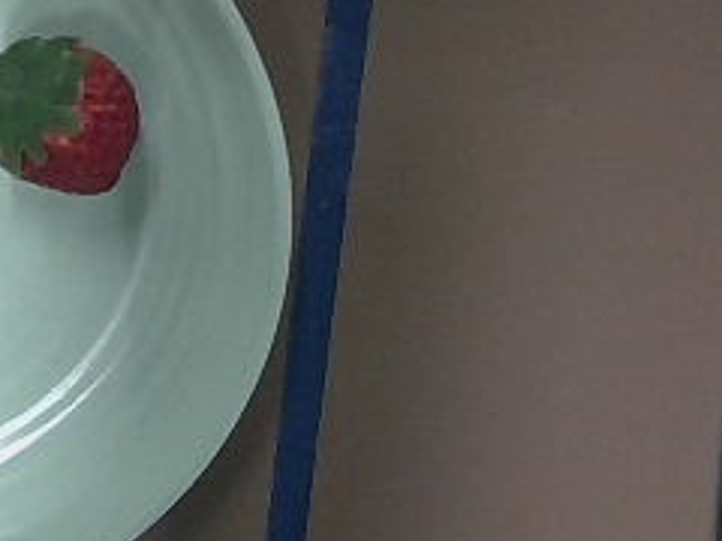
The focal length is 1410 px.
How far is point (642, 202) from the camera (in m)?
0.320
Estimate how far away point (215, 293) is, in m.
0.307
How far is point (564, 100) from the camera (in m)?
0.312
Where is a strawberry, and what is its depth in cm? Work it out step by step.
Pixel: (58, 106)
Endpoints: (24, 179), (88, 50)
Span in the image = √((88 − 24)² + (179 − 50)²) = 144 px
Physical span ≈ 2.9 cm
Depth = focal length × physical span ÷ span in the image = 1410 × 2.9 ÷ 144 = 28.4 cm
